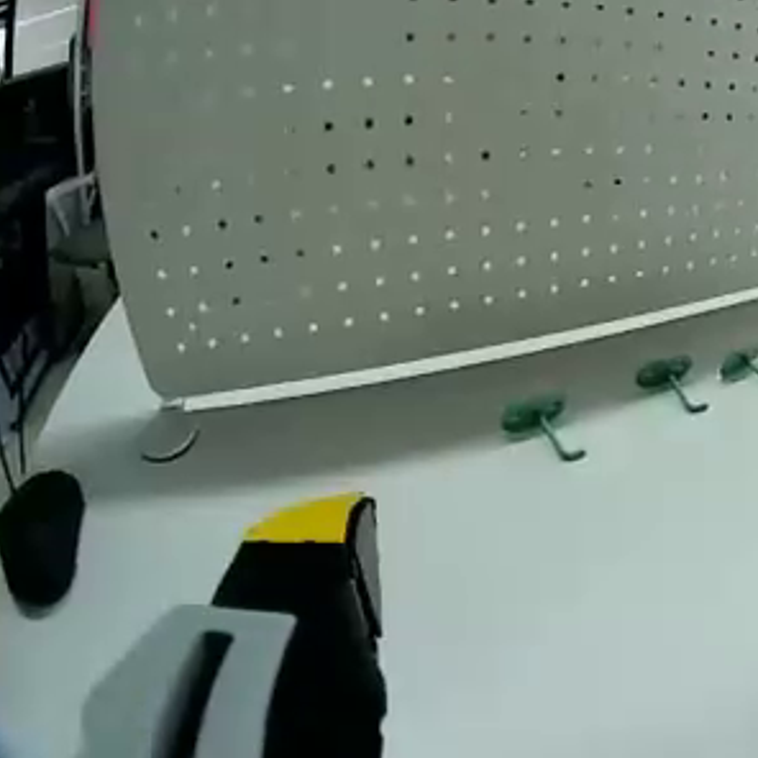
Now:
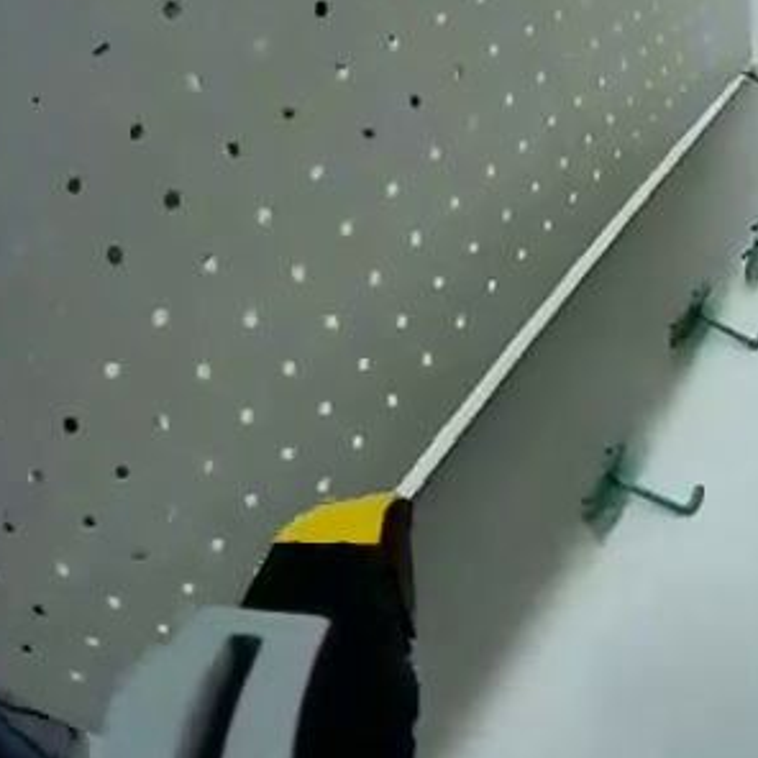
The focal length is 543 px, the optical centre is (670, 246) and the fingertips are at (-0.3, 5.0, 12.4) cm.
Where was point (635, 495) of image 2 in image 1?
[545, 435]
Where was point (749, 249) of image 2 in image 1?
[731, 359]
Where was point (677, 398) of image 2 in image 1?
[616, 409]
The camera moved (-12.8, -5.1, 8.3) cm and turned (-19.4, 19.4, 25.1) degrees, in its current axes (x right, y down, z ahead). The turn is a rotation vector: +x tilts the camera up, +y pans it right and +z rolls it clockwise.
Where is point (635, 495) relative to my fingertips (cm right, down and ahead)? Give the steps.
In image 1: (545, 435)
Lens distortion: large, but it mostly cancels out here
Corrected for the turn = (545, 435) rotated by (19.4, -19.4, -25.1) degrees = (412, 335)
Parallax in x = 412 - 635 = -223 px
Pixels from centre = 412 - 670 = -258 px
Depth = (focal length × move right - pixels from centre × move ahead) / parallax = (543 × (-12.8) - (-258) × 8.3) / (-223) = (-6950.4 - (-2141.4)) / (-223) = -4809 / (-223) = 21.6 cm
Right of the camera ≈ -1.5 cm
Down from the camera ≈ 10.7 cm
From the fingertips = (right, down, depth) - fingertips = (-1.5, 10.7, 21.6) - (-0.3, 5.0, 12.4) = (-1.2, 5.7, 9.2) cm
Between the fingers? no
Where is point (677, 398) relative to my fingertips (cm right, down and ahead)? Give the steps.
In image 1: (616, 409)
Lens distortion: small
Corrected for the turn = (616, 409) rotated by (19.4, -19.4, -25.1) degrees = (468, 278)
Parallax in x = 468 - 677 = -209 px
Pixels from centre = 468 - 670 = -202 px
Depth = (focal length × move right - pixels from centre × move ahead) / parallax = (543 × (-12.8) - (-202) × 8.3) / (-209) = (-6950.4 - (-1676.6)) / (-209) = -5273.8 / (-209) = 25.2 cm
Right of the camera = (x - centre x) × depth / focal length = (677 - 670) × 25.2 / 543 = 0.3 cm
Down from the camera = (y - centre y) × depth / focal length = (398 - 246) × 25.2 / 543 = 7.1 cm
From the fingertips = (right, down, depth) - fingertips = (0.3, 7.1, 25.2) - (-0.3, 5.0, 12.4) = (0.6, 2.1, 12.8) cm
Between the fingers? no
